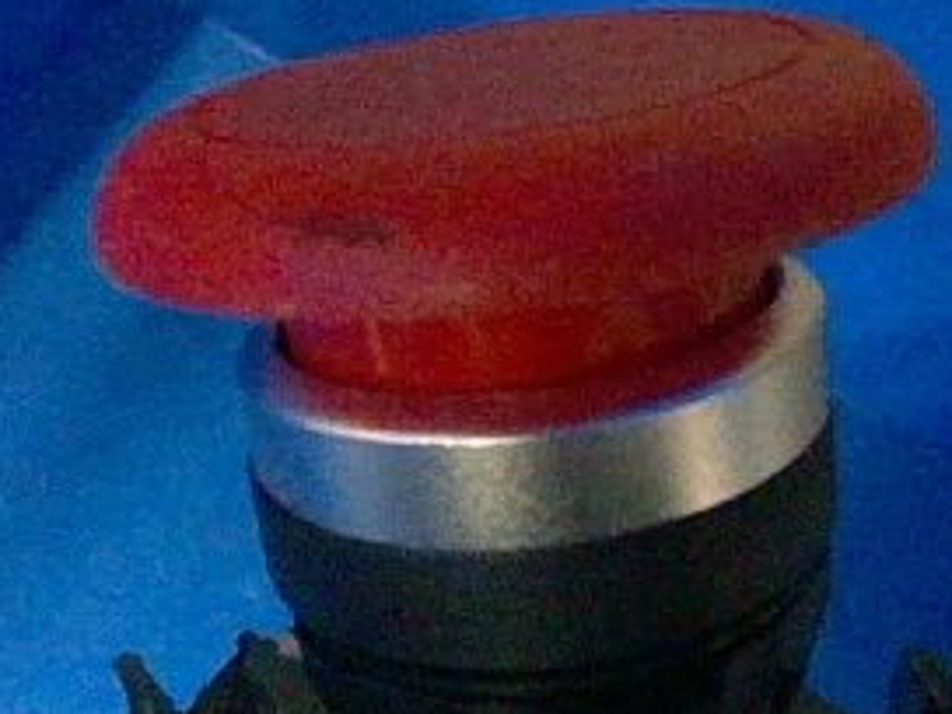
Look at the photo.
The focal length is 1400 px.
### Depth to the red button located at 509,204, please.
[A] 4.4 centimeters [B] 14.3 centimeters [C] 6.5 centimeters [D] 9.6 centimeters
[C] 6.5 centimeters

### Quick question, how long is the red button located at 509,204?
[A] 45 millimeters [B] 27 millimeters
[A] 45 millimeters

